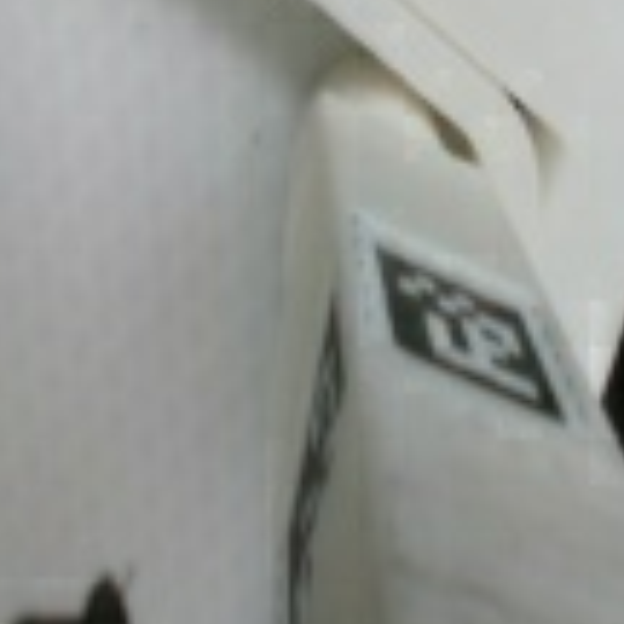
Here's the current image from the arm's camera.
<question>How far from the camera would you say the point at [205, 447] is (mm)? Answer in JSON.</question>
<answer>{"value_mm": 200}</answer>
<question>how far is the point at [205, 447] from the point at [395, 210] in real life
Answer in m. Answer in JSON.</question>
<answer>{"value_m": 0.077}</answer>
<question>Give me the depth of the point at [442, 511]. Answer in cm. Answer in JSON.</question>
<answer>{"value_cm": 8.5}</answer>
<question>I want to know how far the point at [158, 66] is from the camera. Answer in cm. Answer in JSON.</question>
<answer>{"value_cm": 18.5}</answer>
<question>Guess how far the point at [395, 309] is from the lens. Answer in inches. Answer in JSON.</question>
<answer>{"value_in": 4.4}</answer>
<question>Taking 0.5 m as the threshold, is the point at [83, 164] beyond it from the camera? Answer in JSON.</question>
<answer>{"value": false}</answer>
